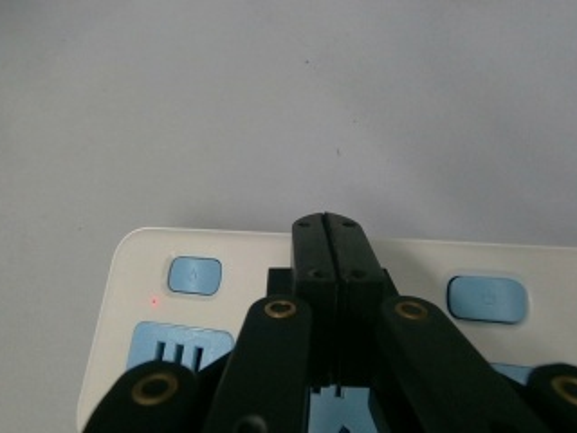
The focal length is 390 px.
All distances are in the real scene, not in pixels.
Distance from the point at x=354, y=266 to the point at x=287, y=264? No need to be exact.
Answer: 35 millimetres.
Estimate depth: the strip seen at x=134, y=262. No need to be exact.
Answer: 131 millimetres.
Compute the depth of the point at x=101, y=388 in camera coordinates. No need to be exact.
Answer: 105 millimetres.
